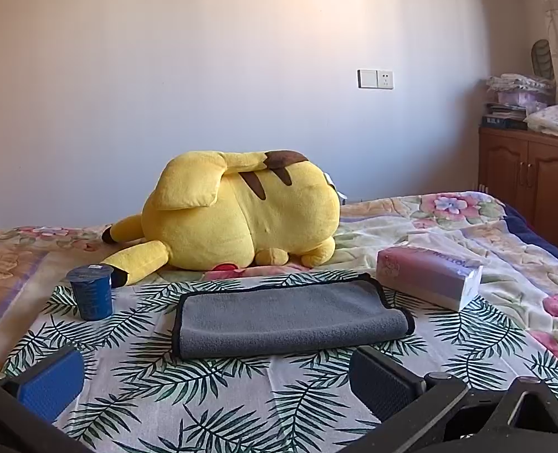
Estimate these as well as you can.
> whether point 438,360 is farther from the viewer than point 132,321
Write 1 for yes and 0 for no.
0
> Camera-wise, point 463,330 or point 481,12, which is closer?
Point 463,330.
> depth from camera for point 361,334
46.1 cm.
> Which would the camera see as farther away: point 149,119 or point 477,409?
Point 149,119.
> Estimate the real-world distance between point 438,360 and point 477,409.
38.1 cm.
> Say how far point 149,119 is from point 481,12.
170.1 cm.
